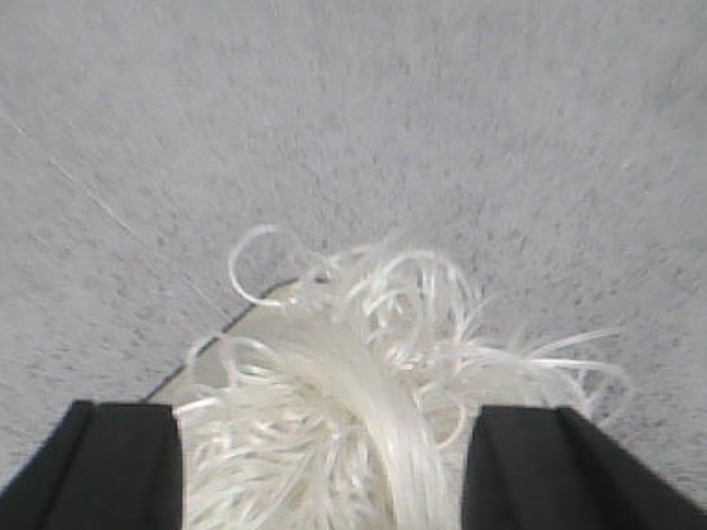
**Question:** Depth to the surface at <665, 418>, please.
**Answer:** 35.4 cm

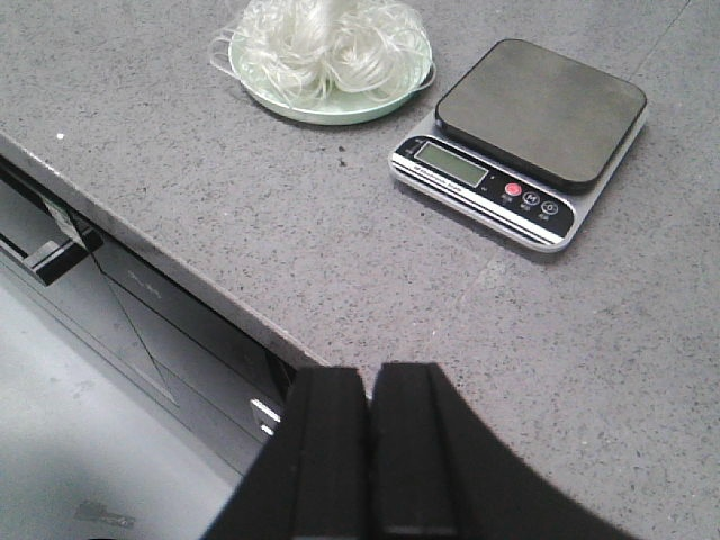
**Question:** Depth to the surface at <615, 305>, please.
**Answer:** 37.9 cm

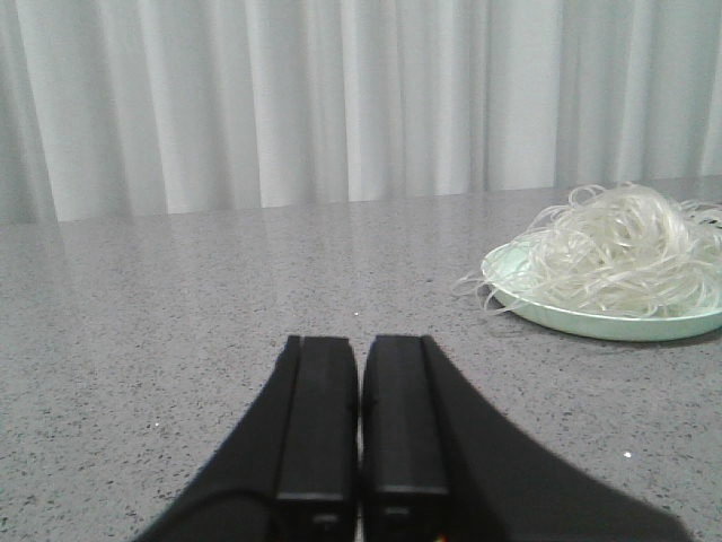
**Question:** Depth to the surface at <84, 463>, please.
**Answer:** 27.1 cm

